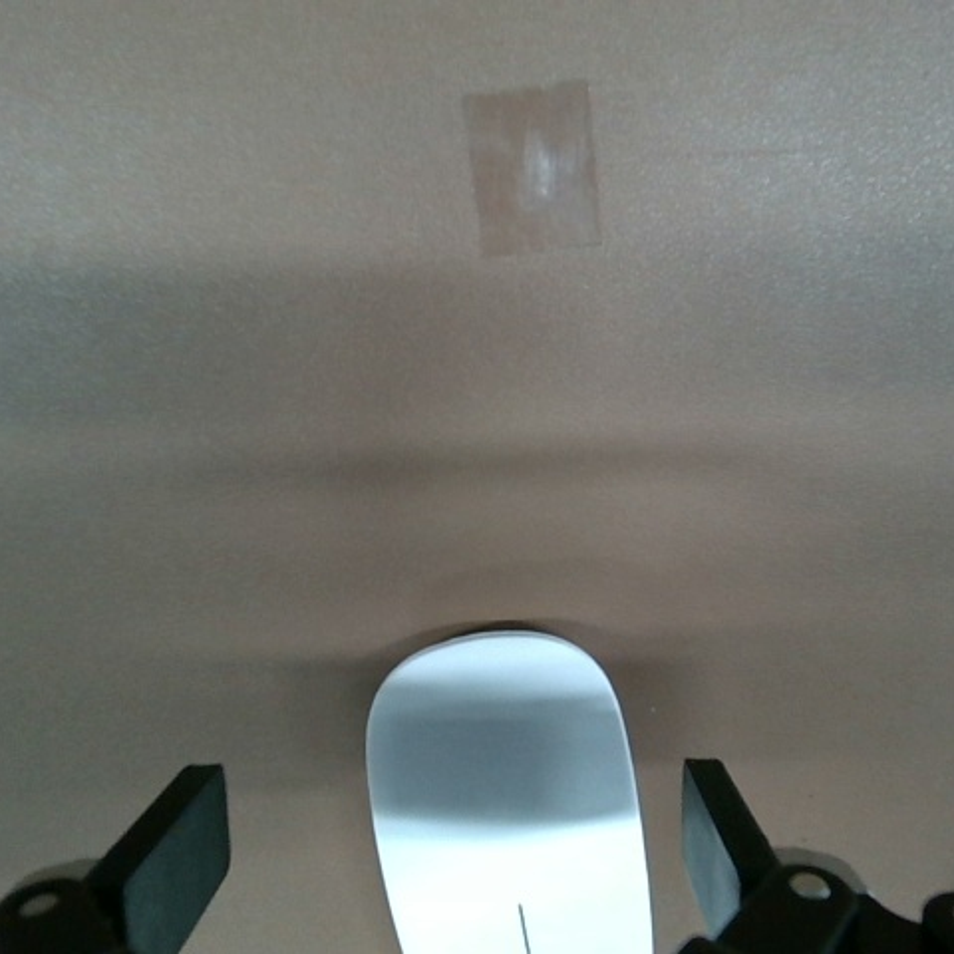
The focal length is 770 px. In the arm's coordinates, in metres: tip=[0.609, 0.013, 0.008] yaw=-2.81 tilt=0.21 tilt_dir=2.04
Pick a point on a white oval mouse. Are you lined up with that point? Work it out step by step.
White oval mouse: pixel (503, 790)
Going straight down, the gripper lands at: (459, 756)
Error right in the image ≈ 0.010 m
Error up in the image ≈ -0.008 m
Image right, in the arm's axes = (cos(yaw), sin(yaw)) = (cos(-2.81), sin(-2.81)) = (-0.946, -0.326)
Image up, in the arm's axes = (-sin(yaw), cos(yaw)) = (0.326, -0.946)
Move = error right · image right + error up · image up = 0.010 · (-0.946, -0.326) + (-0.008) · (0.326, -0.946) = (-0.012, 0.004) m
New position = tip + move = (0.609, 0.013) + (-0.012, 0.004) = (0.597, 0.017) m
Length of the move = √((-0.012)² + 0.004²) = 0.013 m
Lined up (within 0.02 m)? 0.013 < 0.02, so yes
